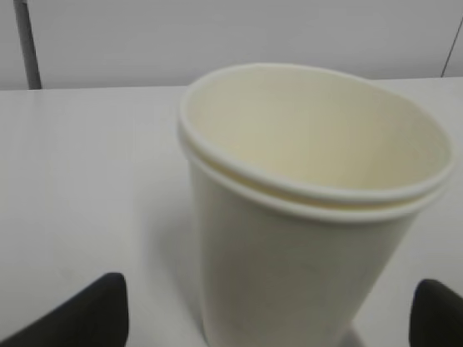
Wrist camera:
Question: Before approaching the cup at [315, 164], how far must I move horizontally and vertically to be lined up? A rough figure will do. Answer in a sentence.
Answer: The gripper is lined up with the cup at [315, 164] once it moves 2 cm right and 3 cm up.

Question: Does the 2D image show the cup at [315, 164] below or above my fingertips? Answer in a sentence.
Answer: In the 2D image, the cup at [315, 164] is above the fingertips.

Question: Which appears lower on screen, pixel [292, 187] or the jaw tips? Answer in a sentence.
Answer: In the photo, the jaw tips appear lower than pixel [292, 187].

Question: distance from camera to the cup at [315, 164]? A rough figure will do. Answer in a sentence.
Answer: As far as I can tell, the cup at [315, 164] is 15 cm from the camera.

